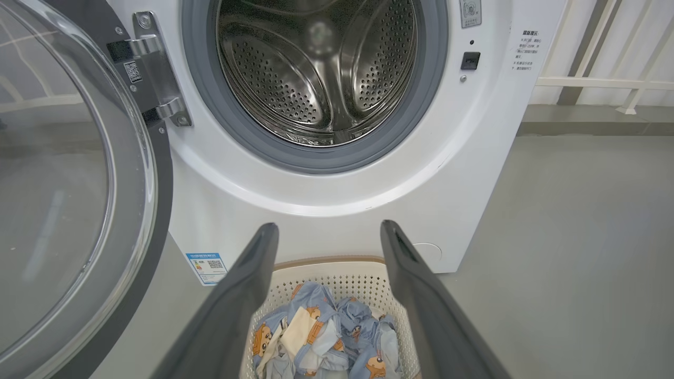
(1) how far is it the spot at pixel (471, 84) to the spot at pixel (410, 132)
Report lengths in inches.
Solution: My estimate is 4.0 inches.
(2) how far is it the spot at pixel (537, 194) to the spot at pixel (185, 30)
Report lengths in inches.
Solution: My estimate is 39.1 inches.
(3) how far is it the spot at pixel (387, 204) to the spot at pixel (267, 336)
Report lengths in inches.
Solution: My estimate is 11.4 inches.
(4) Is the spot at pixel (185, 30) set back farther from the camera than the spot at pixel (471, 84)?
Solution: no
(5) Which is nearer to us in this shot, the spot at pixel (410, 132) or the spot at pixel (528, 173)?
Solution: The spot at pixel (410, 132) is closer.
